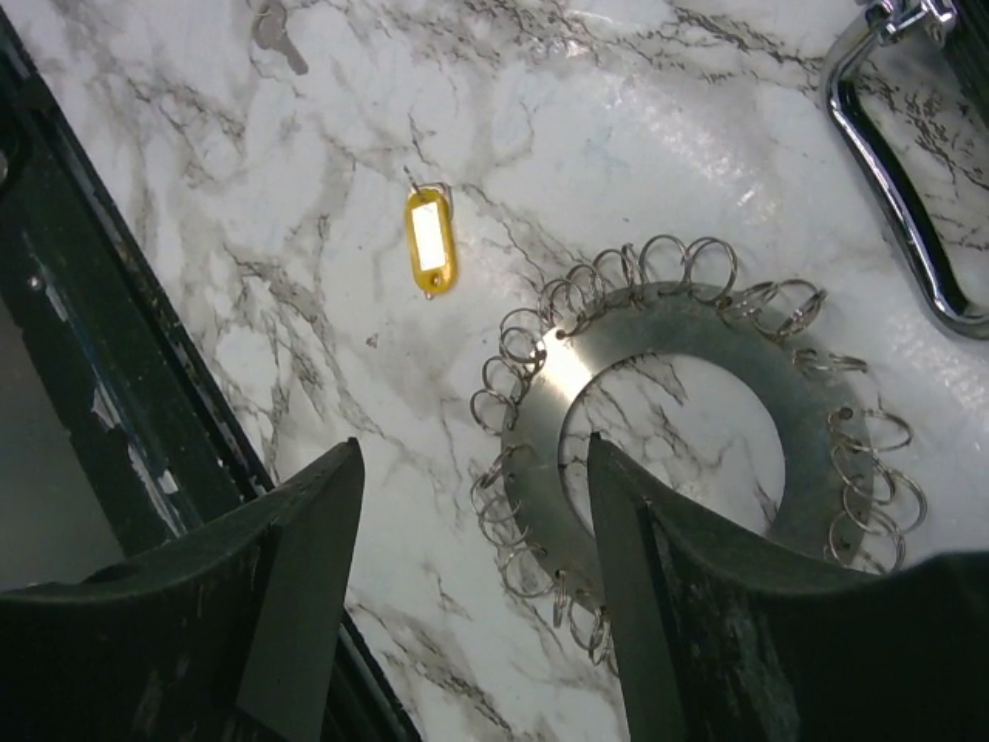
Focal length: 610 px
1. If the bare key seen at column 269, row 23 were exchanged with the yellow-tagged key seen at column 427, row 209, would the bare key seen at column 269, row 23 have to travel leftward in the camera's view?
no
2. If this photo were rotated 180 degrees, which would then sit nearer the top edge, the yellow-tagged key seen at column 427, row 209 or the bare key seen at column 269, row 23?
the yellow-tagged key
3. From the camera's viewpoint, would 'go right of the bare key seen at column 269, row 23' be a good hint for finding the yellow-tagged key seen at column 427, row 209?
yes
